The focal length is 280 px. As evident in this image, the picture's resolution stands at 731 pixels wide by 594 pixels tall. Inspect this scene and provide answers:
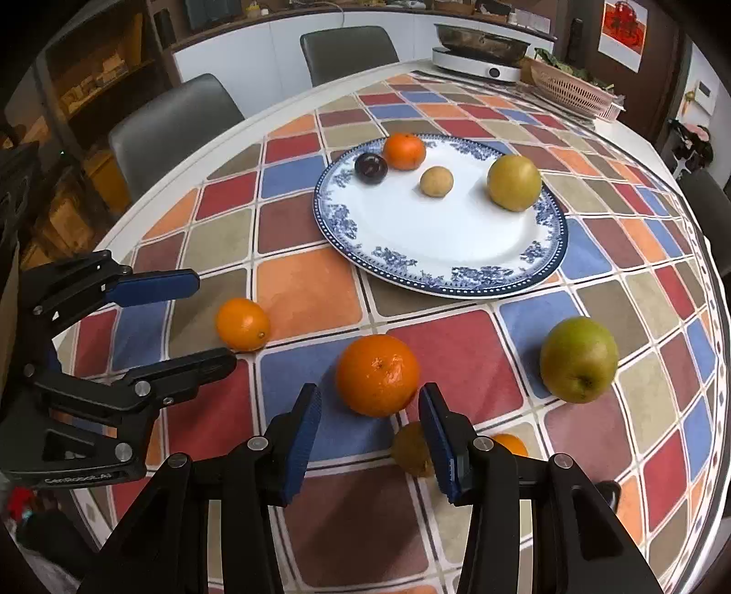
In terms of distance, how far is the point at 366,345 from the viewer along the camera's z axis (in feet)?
0.423

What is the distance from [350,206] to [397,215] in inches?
1.50

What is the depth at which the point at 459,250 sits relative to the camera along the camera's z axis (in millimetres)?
192

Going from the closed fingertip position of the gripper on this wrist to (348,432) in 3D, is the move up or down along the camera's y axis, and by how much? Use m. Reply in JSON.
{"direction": "down", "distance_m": 0.025}

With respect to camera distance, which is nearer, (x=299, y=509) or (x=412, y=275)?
(x=299, y=509)

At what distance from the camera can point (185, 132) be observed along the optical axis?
0.525 meters

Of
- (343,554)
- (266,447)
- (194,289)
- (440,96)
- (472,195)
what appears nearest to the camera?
(266,447)

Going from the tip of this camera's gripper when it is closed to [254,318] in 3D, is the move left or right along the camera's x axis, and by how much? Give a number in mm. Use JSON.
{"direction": "left", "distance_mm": 66}

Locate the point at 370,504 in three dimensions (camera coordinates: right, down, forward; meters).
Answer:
(0.001, 0.096, 0.120)

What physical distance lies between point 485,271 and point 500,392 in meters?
0.078

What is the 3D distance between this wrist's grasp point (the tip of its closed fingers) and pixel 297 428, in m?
0.050

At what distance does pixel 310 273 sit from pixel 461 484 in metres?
0.161

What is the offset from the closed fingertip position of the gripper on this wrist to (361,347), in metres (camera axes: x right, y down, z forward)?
(-0.005, -0.022, 0.000)

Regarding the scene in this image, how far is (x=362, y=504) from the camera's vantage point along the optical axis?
120 mm

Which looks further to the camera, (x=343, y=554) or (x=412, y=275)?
(x=412, y=275)

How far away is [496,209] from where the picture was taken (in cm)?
21.3

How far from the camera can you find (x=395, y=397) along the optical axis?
0.400 ft

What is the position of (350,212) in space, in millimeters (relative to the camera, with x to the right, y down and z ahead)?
(-15, -79, 208)

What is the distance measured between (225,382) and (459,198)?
0.752 ft

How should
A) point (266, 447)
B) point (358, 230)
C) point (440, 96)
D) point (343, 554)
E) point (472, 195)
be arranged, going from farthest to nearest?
point (440, 96), point (472, 195), point (358, 230), point (343, 554), point (266, 447)

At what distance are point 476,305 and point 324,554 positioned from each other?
173mm

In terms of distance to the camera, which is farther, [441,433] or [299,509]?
[299,509]

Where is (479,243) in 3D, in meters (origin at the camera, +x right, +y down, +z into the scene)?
(0.082, -0.053, 0.194)

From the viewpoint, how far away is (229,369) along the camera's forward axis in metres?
0.121

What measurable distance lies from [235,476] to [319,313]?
4.85 inches

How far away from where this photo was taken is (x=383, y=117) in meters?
0.325

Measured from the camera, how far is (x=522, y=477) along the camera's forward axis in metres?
0.065
